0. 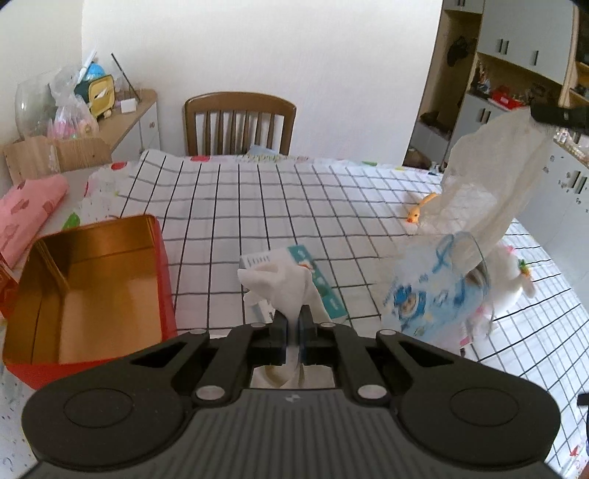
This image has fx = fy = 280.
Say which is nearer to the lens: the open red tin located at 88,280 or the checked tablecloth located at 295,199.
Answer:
the open red tin
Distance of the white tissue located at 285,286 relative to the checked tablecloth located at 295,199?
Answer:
approx. 13.2 in
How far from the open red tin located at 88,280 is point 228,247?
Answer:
approx. 7.7 in
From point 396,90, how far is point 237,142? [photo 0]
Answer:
approx. 32.3 in
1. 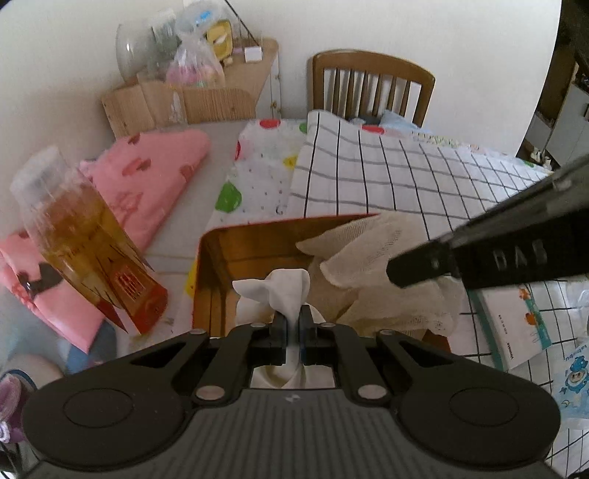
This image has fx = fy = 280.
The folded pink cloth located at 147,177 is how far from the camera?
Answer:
approx. 13.9 in
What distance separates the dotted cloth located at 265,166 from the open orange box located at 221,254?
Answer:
approx. 7.0 in
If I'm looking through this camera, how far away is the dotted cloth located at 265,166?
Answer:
approx. 15.0 in
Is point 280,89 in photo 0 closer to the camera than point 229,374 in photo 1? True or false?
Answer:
false
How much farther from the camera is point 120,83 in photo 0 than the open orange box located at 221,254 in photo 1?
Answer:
20.0 in
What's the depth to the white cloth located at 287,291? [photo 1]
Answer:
approx. 5.5 in
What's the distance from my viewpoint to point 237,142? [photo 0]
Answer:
approx. 43.9 in
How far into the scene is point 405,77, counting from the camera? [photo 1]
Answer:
approx. 31.1 in
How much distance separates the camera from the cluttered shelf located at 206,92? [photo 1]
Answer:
approx. 17.4 in
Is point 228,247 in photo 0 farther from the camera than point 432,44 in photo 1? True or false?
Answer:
false
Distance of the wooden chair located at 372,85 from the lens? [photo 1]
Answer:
approx. 35.3 in
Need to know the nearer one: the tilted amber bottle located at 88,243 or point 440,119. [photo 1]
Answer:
the tilted amber bottle located at 88,243
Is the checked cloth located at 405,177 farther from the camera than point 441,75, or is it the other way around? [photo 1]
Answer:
point 441,75
